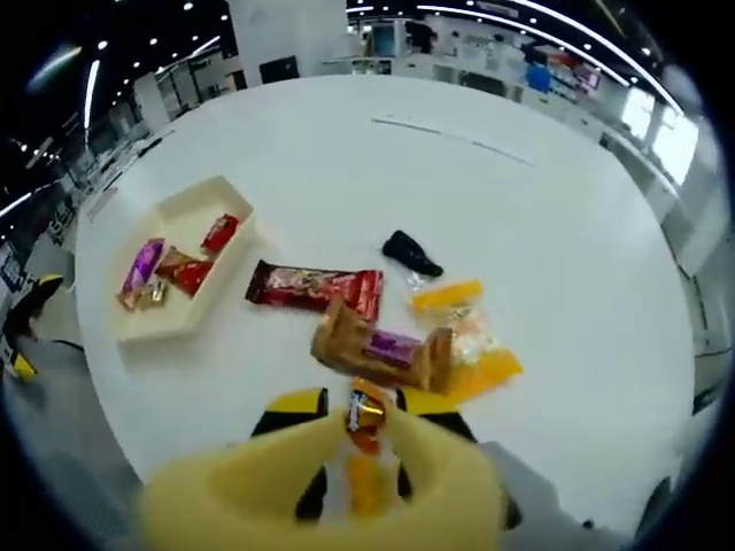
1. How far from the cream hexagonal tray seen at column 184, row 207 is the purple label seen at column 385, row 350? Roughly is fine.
About 12 in
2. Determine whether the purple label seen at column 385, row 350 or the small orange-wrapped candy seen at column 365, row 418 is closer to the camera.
The small orange-wrapped candy
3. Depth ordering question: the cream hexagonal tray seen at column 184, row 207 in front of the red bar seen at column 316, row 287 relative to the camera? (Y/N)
N
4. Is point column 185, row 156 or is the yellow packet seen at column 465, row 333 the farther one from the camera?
Point column 185, row 156
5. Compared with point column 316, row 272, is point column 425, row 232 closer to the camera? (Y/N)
N
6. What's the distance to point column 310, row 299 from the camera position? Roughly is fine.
About 6 in
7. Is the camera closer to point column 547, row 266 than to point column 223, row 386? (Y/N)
N
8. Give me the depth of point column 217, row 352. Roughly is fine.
About 6 in
